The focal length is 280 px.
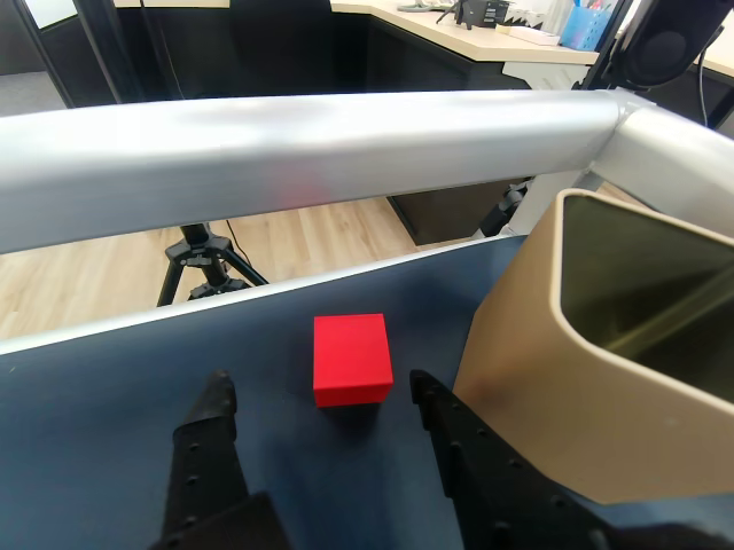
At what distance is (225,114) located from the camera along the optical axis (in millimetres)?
92

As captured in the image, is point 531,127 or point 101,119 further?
point 531,127

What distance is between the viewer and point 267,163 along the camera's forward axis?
0.10 meters

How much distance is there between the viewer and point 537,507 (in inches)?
2.44

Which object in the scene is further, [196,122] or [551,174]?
[551,174]

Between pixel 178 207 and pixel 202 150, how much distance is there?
0.02m

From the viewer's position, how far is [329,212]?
1.11 meters

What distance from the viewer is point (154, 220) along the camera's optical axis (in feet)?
0.33

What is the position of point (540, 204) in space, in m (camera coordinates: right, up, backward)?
(0.124, 0.048, -0.192)

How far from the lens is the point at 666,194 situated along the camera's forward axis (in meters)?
0.13

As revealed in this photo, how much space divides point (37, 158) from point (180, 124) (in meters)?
0.04

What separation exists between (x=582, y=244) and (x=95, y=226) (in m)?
0.18

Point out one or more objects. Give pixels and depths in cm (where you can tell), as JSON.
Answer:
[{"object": "cube", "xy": [352, 359]}, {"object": "black tripod", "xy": [207, 259], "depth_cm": 43.7}, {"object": "thick silver rail", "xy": [297, 148], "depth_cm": 10.0}]

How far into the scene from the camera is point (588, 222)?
0.11 m

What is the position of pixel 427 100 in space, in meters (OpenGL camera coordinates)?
(0.027, 0.071, -0.114)

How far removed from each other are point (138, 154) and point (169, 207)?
0.76 inches

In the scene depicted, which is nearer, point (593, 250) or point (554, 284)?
point (554, 284)

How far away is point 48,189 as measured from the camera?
0.08 metres
